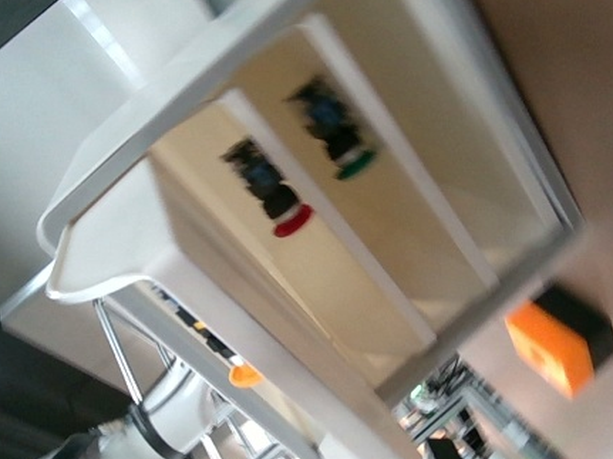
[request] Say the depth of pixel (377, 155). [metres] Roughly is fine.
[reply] Depth: 0.43 m.
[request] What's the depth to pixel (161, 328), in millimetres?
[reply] I'd say 350 mm.
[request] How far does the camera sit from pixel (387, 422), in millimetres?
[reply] About 342 mm.
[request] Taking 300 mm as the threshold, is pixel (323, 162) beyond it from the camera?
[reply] Yes.
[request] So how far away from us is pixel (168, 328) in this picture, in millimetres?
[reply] Around 353 mm.
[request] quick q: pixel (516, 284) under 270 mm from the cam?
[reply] No.
